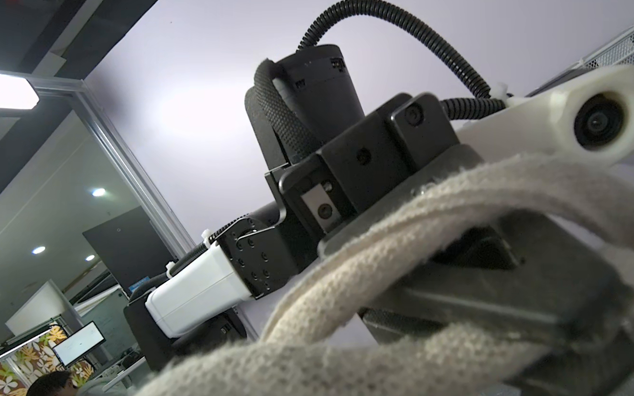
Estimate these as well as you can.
Prompt: In this photo, does the surface at 175,281 lie less than 10cm from the point the shot was taken from? Write 1 for yes and 0 for no.
Response: 0

Prompt: Find which of the surface at 199,212 and the surface at 595,108 lies farther from the camera.
Response: surface at 199,212

Prompt: Find which of the surface at 138,68 and the surface at 383,131 lies farther from the camera.
Response: surface at 138,68

Prompt: Tell me how far it is between the surface at 175,281 and the surface at 199,212. Use centimeters.
Response: 48.5

Prompt: Is the surface at 248,289 less than 17cm away from where the picture was taken? Write 1 for yes and 0 for no.
Response: 0

Prompt: I need the actual distance from the surface at 70,23 to the surface at 248,289, not the on-screen one. Use centimeters.
Response: 251.2

Prompt: Determine whether the surface at 70,23 is positioned at a distance of less than 500cm from the camera. Write 1 for yes and 0 for no.
Response: 1

Prompt: Distance from the surface at 595,108 to the surface at 138,68? Use centimeters.
Response: 83.4

